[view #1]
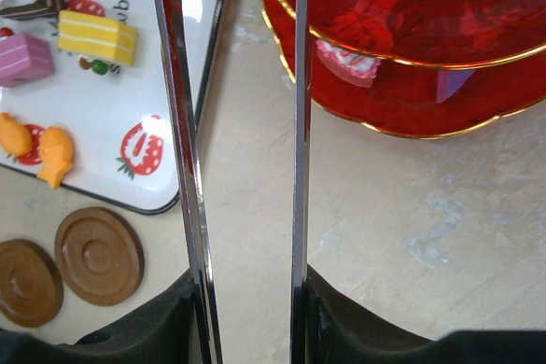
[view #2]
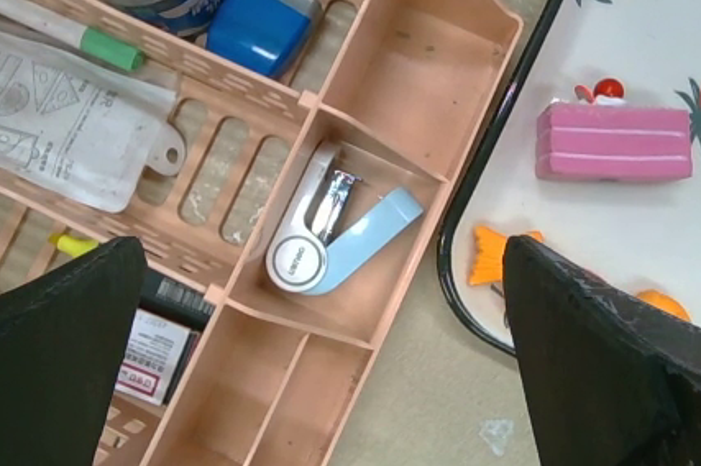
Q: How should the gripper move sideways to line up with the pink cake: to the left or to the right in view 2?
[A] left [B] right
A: B
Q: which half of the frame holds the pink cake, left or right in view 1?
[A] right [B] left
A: B
